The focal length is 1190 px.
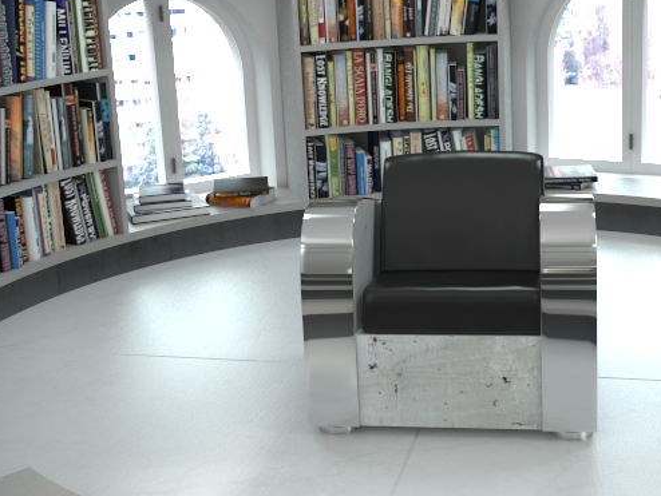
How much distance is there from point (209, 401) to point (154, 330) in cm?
75

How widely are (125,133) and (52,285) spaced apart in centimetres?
1879

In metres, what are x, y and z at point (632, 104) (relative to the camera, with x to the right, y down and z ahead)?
(1.44, -0.69, 5.69)

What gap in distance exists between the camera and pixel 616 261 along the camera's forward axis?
16.4ft

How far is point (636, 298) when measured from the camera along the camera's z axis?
4532 millimetres

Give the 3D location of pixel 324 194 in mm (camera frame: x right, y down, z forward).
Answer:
(-29, -255, 5615)

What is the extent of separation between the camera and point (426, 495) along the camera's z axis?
3.12 meters

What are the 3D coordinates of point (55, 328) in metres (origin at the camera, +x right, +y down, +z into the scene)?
(-1.06, 0.31, 4.54)

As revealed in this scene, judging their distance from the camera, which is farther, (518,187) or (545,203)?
(518,187)

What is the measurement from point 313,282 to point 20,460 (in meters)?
1.00

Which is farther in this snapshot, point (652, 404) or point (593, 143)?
point (593, 143)

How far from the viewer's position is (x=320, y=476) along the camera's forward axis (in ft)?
10.7

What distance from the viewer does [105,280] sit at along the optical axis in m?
5.12

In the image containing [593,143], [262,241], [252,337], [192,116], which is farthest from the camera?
[593,143]

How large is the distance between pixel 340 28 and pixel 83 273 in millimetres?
1621

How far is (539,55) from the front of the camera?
5.85m

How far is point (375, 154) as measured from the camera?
563 cm

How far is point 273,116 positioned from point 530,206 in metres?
2.35

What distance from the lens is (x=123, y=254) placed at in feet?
17.0

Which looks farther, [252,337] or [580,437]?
[252,337]

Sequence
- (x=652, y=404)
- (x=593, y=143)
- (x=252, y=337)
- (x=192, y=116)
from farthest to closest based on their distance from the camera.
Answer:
(x=593, y=143), (x=192, y=116), (x=252, y=337), (x=652, y=404)

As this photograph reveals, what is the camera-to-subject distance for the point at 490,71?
18.0ft

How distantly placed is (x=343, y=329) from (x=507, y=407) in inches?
20.1
